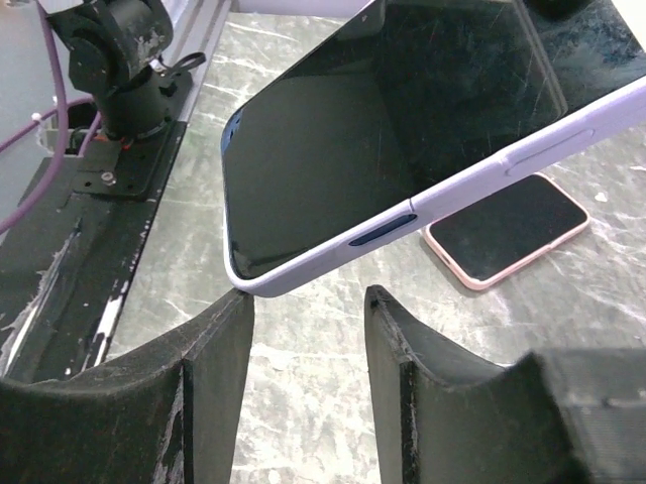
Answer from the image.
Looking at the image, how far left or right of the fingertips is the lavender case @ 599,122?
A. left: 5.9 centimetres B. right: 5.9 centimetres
B.
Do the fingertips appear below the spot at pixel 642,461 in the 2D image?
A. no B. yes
A.
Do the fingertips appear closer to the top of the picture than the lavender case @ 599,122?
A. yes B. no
B.
